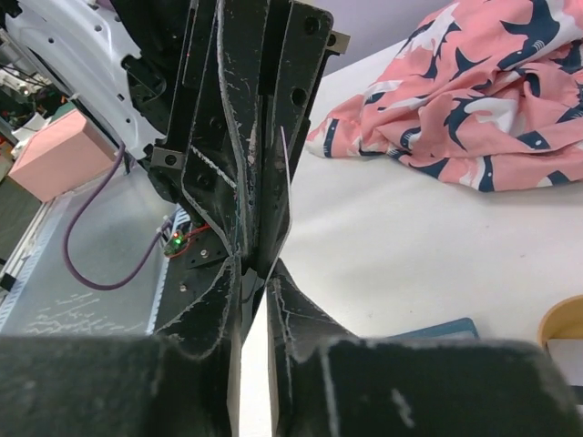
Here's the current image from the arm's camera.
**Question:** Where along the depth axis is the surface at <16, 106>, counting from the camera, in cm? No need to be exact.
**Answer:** 118

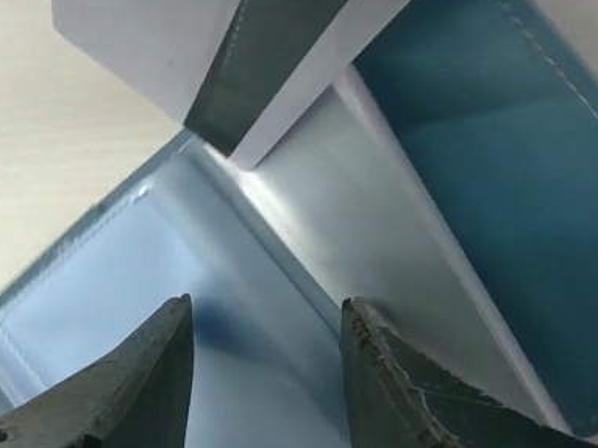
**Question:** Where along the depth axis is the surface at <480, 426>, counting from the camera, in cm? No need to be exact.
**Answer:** 8

